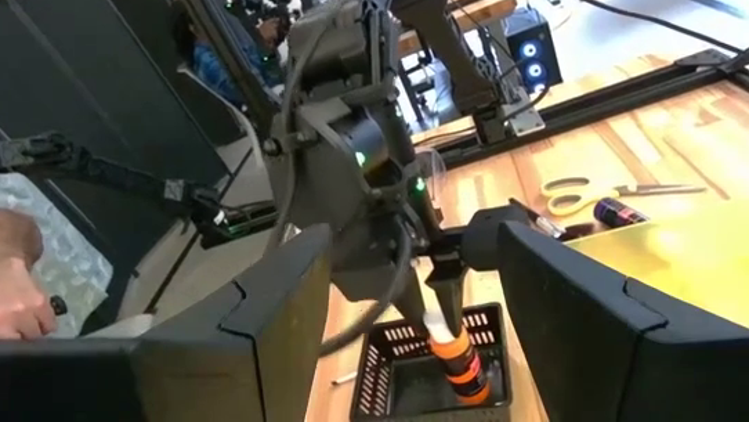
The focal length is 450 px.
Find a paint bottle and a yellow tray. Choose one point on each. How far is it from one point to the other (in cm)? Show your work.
Paint bottle: at (453, 347), depth ≈ 38.7 cm
Yellow tray: at (733, 258), depth ≈ 45.5 cm
Offset across the image ≈ 30.3 cm
Depth offset = 45.5 − 38.7 = 6.8 cm
Distance = √(offset across the image² + depth offset²) = √(30.3² + 6.8²) = 31.1 cm
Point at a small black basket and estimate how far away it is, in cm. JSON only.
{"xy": [404, 393], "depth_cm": 48.1}
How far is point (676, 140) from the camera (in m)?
0.633
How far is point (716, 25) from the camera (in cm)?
249.9
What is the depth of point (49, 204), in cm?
243.3
